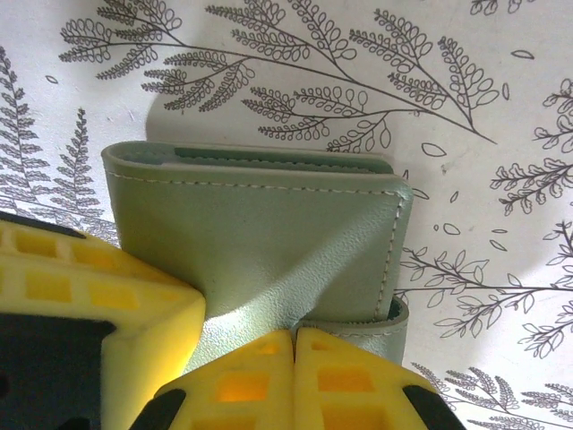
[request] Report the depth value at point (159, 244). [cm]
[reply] Roughly 8.7 cm.
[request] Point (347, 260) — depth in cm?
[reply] 8.5 cm from the camera.
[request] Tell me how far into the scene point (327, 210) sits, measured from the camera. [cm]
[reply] 8.0 cm, roughly.
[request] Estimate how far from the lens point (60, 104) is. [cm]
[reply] I'd say 9.5 cm.
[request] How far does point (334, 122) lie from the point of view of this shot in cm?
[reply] About 8.8 cm.
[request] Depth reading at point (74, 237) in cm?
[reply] Close to 8.8 cm.
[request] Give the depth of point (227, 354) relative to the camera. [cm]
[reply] That's 7.6 cm.
